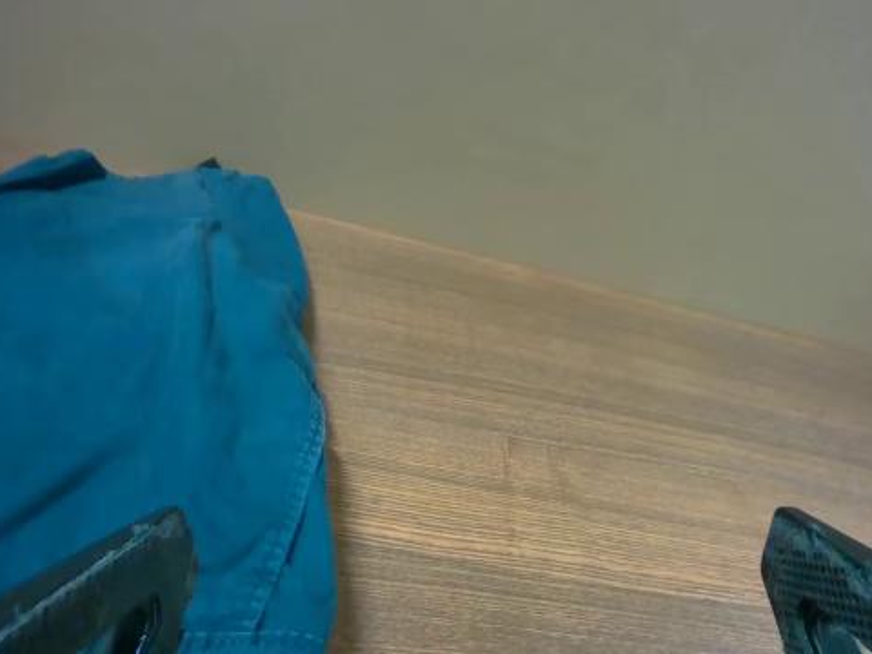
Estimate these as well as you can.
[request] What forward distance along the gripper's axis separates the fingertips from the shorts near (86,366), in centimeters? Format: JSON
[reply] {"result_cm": 16.4}
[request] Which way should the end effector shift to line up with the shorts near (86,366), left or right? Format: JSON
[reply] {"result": "left"}
